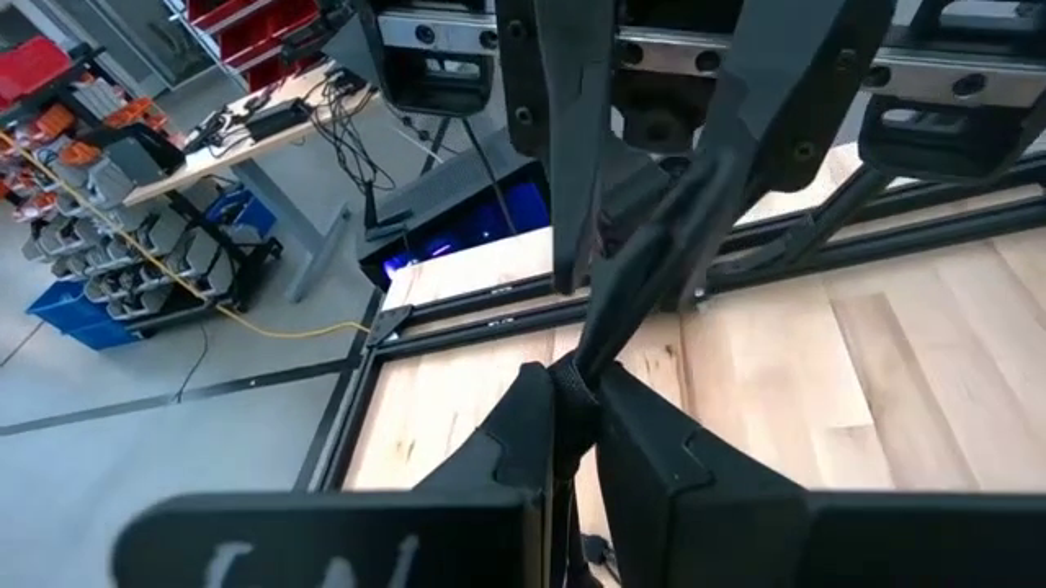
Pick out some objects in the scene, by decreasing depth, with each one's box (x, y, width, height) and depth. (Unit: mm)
1. blue plastic bin: [206, 186, 70, 52], 3215 mm
2. blue plastic bin: [26, 281, 115, 69], 3082 mm
3. storage rack: [0, 47, 281, 288], 2250 mm
4. wooden desk: [124, 64, 242, 238], 2068 mm
5. wooden desk: [343, 149, 703, 343], 416 mm

